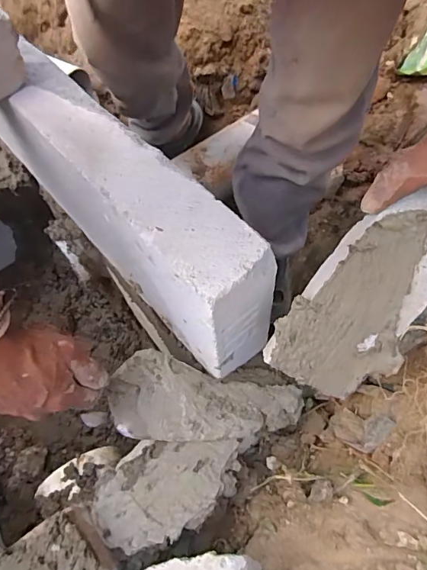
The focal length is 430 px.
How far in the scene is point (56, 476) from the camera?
1.752ft

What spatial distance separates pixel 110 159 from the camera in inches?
16.10

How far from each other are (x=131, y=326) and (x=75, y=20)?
484mm

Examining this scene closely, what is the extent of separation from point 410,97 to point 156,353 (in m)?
0.671

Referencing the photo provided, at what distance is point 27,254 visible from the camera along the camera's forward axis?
2.768 feet

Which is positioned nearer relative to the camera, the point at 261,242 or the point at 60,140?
the point at 261,242

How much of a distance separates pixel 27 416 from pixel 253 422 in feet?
0.722

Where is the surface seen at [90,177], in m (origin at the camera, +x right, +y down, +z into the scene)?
(-0.115, -0.101, 0.397)

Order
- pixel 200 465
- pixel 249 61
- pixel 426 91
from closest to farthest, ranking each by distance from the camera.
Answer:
pixel 200 465, pixel 426 91, pixel 249 61

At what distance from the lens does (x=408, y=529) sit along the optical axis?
35.9 centimetres

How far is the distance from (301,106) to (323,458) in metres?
0.386

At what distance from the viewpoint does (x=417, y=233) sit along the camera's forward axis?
313mm

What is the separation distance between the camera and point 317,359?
351mm

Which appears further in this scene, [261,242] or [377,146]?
[377,146]

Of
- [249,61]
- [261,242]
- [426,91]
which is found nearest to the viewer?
[261,242]

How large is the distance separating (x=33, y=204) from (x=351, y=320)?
0.664 metres

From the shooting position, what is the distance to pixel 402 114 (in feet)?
2.530

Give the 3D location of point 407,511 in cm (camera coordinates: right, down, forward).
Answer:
(16.6, 19.4, 37.1)

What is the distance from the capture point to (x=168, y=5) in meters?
0.516

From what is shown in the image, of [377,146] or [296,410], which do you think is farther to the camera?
[377,146]

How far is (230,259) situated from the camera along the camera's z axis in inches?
13.36

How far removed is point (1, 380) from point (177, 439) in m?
0.188

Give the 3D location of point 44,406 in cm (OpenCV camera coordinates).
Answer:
(-14.5, 10.4, 36.6)
